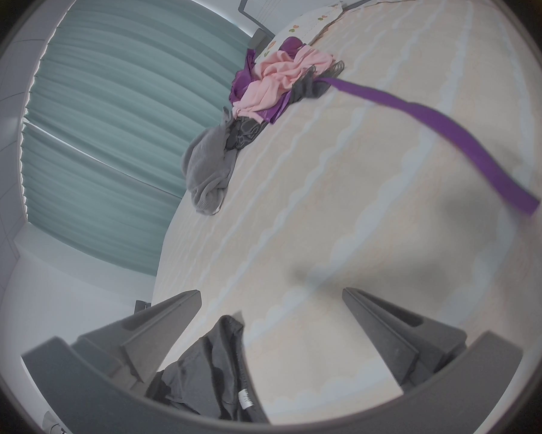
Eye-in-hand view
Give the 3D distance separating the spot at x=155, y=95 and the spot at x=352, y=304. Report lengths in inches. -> 66.3 inches
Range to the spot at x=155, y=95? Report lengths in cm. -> 89.5 centimeters
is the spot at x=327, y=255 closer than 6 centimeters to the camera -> nope
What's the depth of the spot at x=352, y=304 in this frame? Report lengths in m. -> 0.076 meters
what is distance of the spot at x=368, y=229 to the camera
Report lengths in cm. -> 9.6 centimeters
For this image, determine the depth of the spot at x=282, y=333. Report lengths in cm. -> 11.4 centimeters
